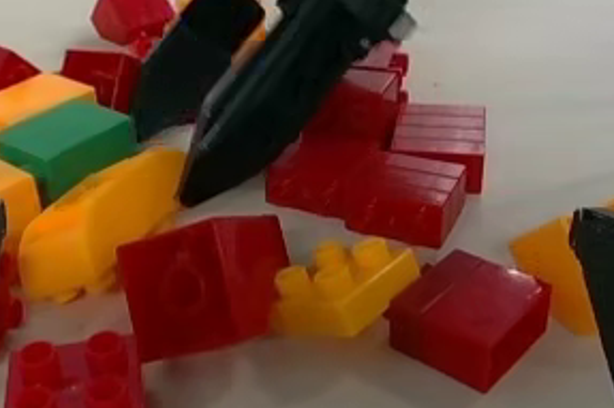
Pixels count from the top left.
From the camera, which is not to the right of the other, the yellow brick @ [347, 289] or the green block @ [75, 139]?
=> the green block
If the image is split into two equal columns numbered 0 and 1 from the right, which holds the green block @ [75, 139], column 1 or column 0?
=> column 1
